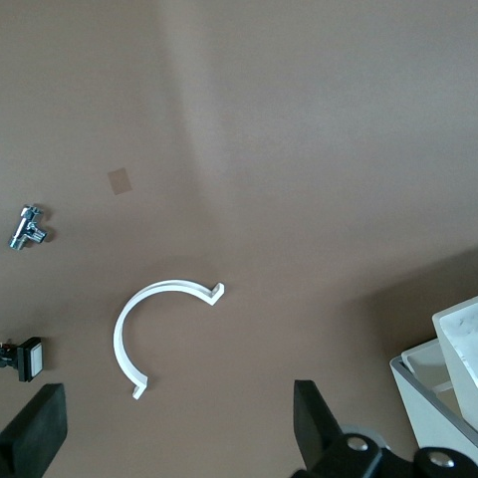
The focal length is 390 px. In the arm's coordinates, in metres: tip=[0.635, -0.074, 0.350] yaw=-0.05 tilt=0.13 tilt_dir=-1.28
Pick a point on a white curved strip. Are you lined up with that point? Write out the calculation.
White curved strip: at (195, 289)
Going straight down, the gripper lands at: (186, 234)
Error right in the picture ≈ 0.010 m
Error up in the picture ≈ -0.072 m
Picture right, in the arm's axes = (cos(yaw), sin(yaw)) = (cos(-0.05), sin(-0.05)) = (0.999, -0.050)
Picture up, in the arm's axes = (-sin(yaw), cos(yaw)) = (0.050, 0.999)
Move = error right × picture right + error up × picture up = 0.010 × (0.999, -0.050) + (-0.072) × (0.050, 0.999) = (0.006, -0.072) m
New position = tip + move = (0.635, -0.074) + (0.006, -0.072) = (0.641, -0.146) m
Length of the move = √(0.006² + (-0.072)²) = 0.072 m
Lined up (within 0.02 m)? 0.072 ≥ 0.02, so no
